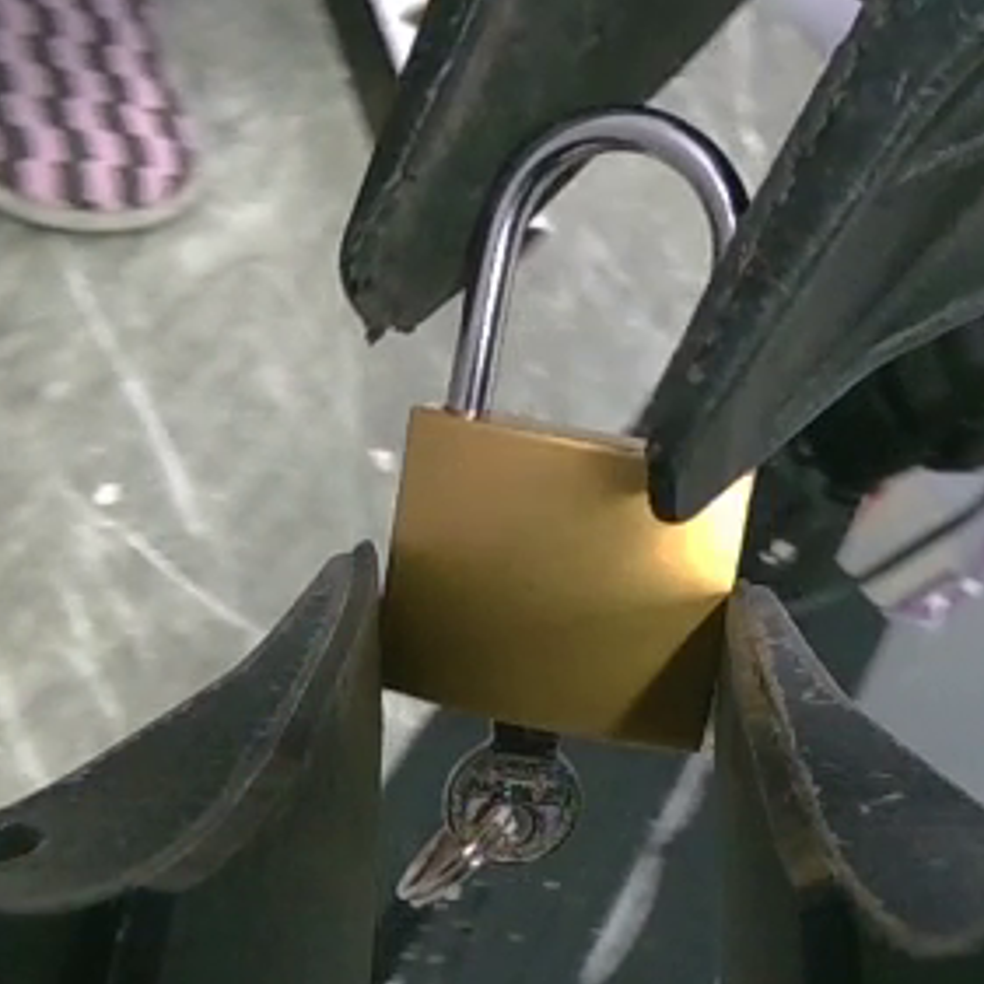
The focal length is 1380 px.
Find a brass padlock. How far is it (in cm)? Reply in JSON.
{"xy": [548, 604], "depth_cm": 14.3}
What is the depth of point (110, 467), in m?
0.451
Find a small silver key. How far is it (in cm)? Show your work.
Pixel: (509, 796)
Edges: (442, 806), (543, 855)
Size in the image = √((543 - 442)² + (855 - 806)²) = 112 px
Actual size ≈ 1.3 cm
Depth = focal length × actual size / size in the image = 1380 × 1.3 / 112 = 16.0 cm
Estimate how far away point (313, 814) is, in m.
0.096
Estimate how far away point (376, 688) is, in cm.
11.6
